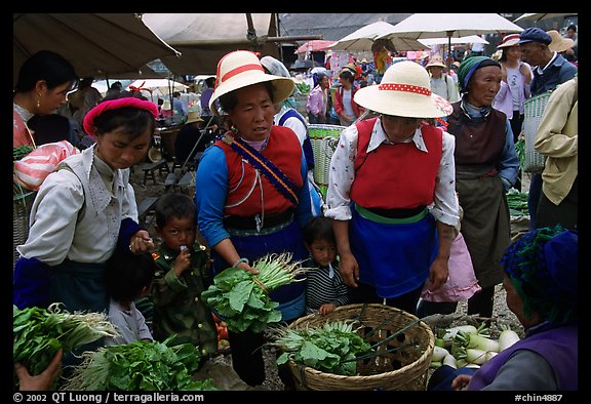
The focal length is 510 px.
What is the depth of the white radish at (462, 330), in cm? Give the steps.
Endpoints: (442, 338), (477, 329)
Actual span ≈ 24.3 cm
Apparent span = √((477 − 442)² + (338 − 329)²) = 36 px
Distance from the camera = focal length × actual span / apparent span = 510 × 24.3 / 36 = 344.2 cm
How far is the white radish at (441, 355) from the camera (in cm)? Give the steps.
Endpoints: (432, 353), (449, 353)
Actual span ≈ 10.2 cm
Apparent span = 449 − 432 = 17 px
Distance from the camera = focal length × actual span / apparent span = 510 × 10.2 / 17 = 306.0 cm
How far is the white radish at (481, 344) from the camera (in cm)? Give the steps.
Endpoints: (469, 341), (499, 346)
Actual span ≈ 20.4 cm
Apparent span = √((499 − 469)² + (346 − 341)²) = 30 px
Distance from the camera = focal length × actual span / apparent span = 510 × 20.4 / 30 = 346.8 cm
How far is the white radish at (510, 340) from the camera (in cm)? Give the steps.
Endpoints: (499, 351), (519, 337)
Actual span ≈ 15.7 cm
Apparent span = √((519 − 499)² + (351 − 337)²) = 24 px
Distance from the camera = focal length × actual span / apparent span = 510 × 15.7 / 24 = 333.6 cm
